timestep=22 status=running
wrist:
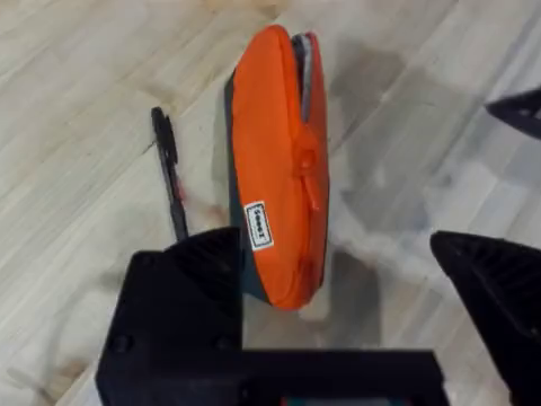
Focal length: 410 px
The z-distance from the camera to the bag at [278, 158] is 300mm.
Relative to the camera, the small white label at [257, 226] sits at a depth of 323mm.
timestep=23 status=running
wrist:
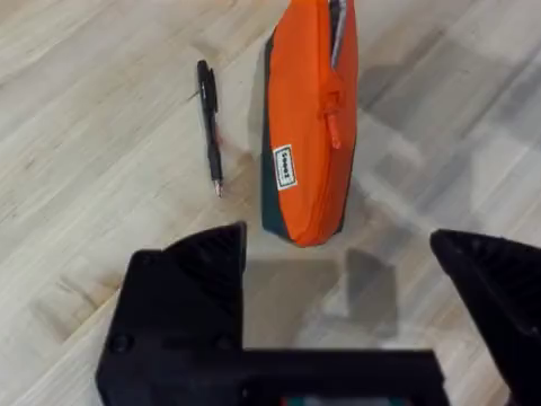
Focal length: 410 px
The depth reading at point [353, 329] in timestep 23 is 374mm.
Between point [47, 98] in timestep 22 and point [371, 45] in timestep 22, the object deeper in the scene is point [371, 45] in timestep 22.
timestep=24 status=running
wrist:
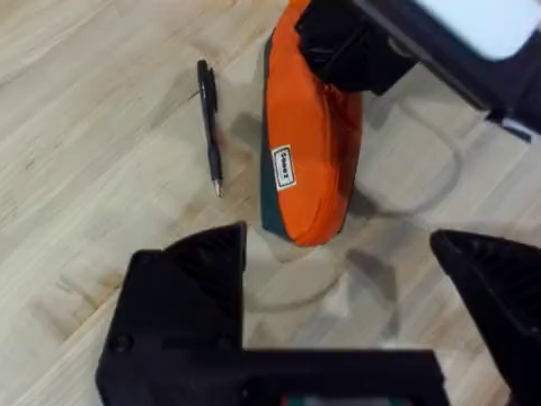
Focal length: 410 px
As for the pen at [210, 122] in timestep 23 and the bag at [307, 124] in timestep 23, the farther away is the pen.
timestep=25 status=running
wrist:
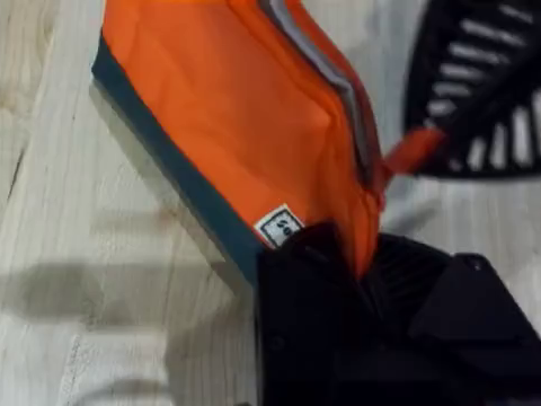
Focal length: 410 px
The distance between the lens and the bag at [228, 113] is 195mm.
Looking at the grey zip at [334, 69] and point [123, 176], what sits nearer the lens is the grey zip at [334, 69].
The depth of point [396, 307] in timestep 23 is 384mm.
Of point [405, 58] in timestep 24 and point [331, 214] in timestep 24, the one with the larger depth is point [331, 214] in timestep 24.
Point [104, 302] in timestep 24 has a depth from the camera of 355mm.
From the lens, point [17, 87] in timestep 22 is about 361mm away.
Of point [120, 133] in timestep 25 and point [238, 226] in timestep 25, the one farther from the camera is point [120, 133] in timestep 25.
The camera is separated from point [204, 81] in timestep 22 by 398mm.
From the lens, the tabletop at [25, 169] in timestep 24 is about 375mm away.
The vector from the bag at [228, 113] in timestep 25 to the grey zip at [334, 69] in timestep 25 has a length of 52mm.
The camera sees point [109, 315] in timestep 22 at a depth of 327mm.
